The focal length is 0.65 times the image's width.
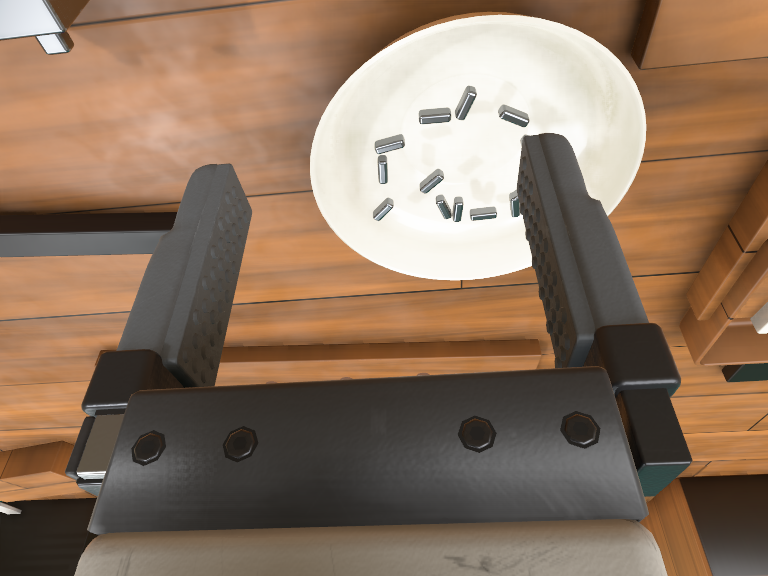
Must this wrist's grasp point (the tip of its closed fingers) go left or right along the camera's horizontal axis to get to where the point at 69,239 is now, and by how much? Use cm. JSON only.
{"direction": "left", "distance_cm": 24.5}

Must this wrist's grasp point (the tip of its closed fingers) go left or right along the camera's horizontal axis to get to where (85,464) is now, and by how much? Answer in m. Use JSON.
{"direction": "left", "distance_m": 0.044}

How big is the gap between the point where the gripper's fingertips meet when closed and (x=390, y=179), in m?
0.25

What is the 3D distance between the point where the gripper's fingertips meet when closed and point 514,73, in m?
0.22

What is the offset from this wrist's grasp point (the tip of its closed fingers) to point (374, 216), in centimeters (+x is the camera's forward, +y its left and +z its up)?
(21.3, 0.5, 2.0)

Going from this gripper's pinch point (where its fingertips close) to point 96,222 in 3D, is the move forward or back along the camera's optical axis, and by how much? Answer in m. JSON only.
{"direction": "forward", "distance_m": 0.273}

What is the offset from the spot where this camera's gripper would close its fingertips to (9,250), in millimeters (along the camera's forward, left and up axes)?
(278, 296, 2)

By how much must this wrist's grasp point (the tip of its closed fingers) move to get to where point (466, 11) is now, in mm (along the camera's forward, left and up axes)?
(161, -48, 128)

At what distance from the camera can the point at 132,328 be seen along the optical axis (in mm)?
95

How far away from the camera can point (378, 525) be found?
0.06 meters

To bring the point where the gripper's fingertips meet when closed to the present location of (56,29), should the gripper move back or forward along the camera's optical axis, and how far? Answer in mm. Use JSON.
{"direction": "forward", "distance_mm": 85}

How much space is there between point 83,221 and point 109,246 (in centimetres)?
2.6

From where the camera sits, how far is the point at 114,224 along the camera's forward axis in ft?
1.31

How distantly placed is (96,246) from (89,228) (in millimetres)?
17

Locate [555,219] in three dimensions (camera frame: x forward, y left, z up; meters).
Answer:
(0.101, -0.034, 0.014)

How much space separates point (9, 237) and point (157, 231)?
0.11 m

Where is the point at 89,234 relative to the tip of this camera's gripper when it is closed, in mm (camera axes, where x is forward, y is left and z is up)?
(269, 227, 13)

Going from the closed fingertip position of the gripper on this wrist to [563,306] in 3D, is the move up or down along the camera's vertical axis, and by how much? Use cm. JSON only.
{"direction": "down", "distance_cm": 3.1}

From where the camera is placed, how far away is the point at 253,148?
1.191 ft

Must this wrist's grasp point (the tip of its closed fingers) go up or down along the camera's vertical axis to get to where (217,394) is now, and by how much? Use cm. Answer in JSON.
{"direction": "down", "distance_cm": 4.3}
